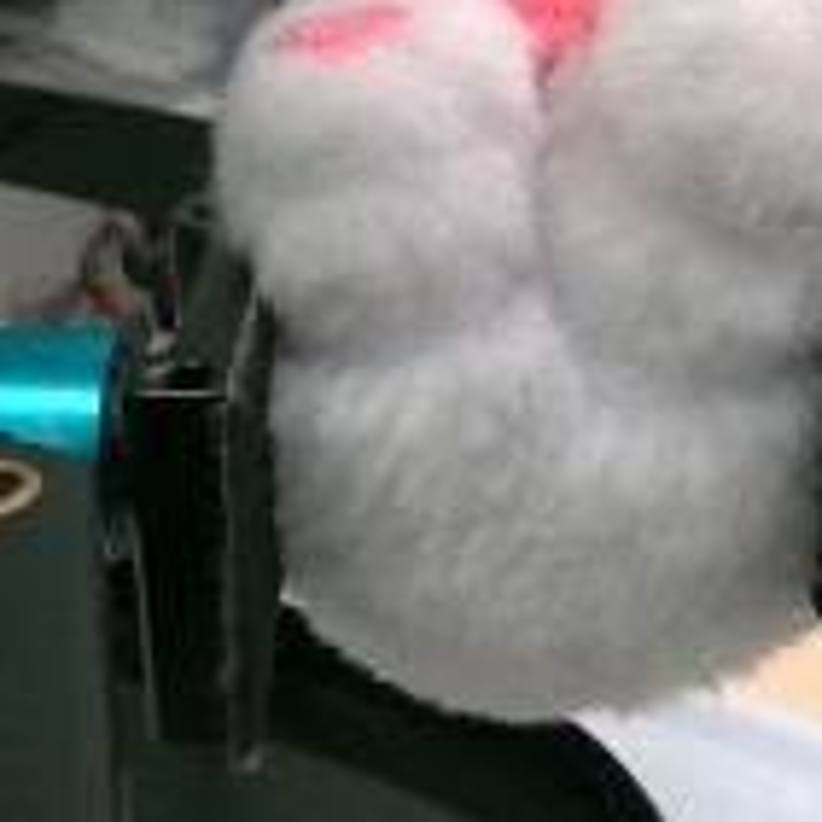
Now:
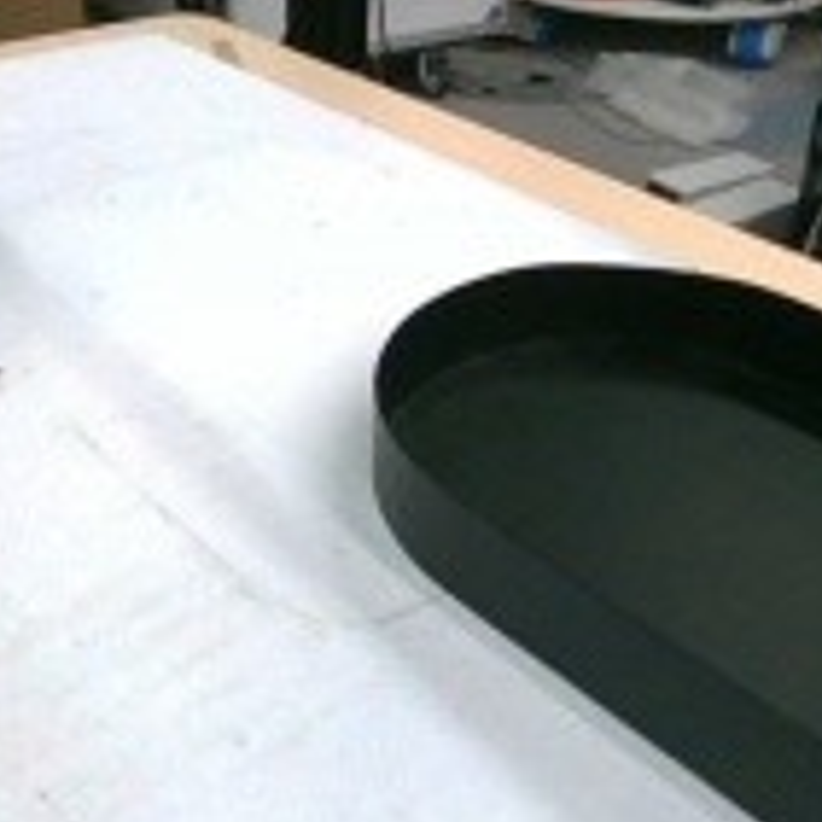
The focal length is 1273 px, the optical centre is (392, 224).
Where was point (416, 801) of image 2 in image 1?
out of view
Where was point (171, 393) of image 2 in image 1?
out of view
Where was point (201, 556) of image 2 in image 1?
out of view
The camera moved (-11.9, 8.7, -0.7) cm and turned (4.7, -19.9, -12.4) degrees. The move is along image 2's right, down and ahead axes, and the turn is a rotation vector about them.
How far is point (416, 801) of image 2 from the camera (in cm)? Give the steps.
Match in image 1: out of view, so can't triangulate
Estimated depth ≈ 26.1 cm
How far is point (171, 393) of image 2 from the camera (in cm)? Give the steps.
Match in image 1: out of view, so can't triangulate
Estimated depth ≈ 39.7 cm
